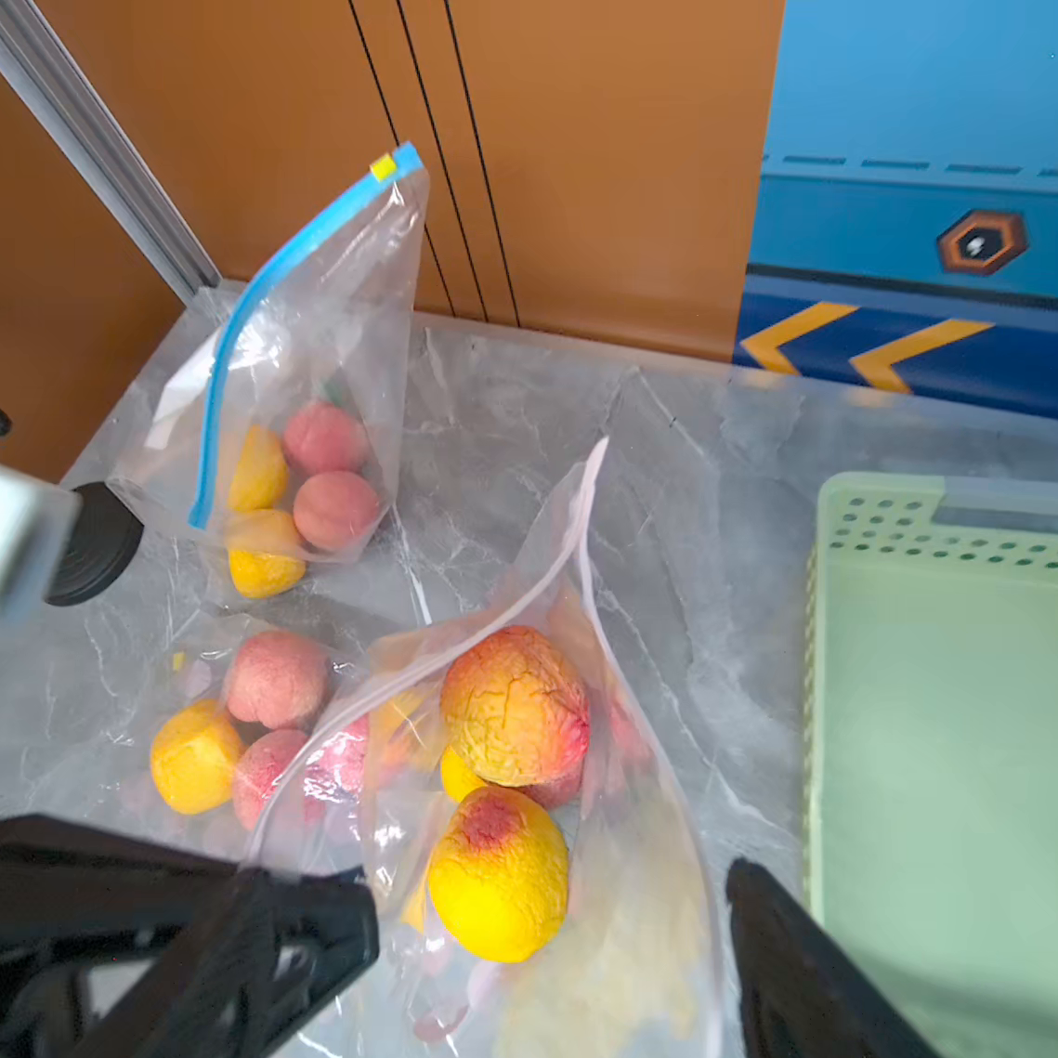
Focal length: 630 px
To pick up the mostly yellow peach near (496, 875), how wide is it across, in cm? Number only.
6.2
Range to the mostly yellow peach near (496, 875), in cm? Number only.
26.7
